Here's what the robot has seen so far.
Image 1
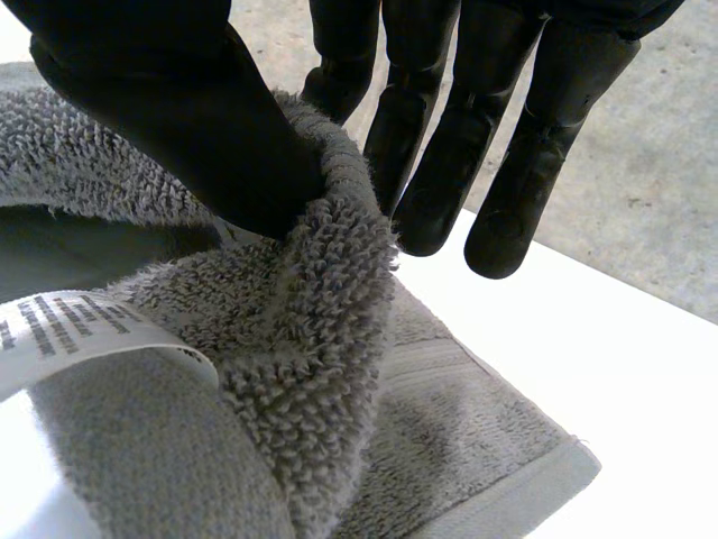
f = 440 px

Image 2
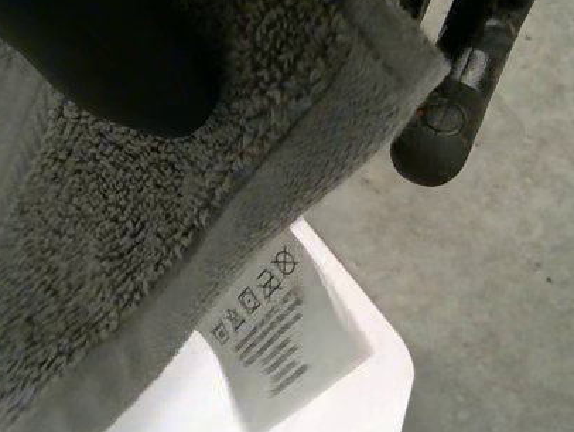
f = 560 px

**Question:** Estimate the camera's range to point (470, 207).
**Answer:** 719 mm

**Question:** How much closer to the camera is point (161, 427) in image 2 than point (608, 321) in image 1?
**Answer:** 65 mm

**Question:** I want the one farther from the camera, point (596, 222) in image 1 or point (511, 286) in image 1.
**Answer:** point (596, 222) in image 1

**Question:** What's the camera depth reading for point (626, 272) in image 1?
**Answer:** 628 mm

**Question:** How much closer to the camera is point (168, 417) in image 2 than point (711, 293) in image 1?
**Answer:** 152 mm

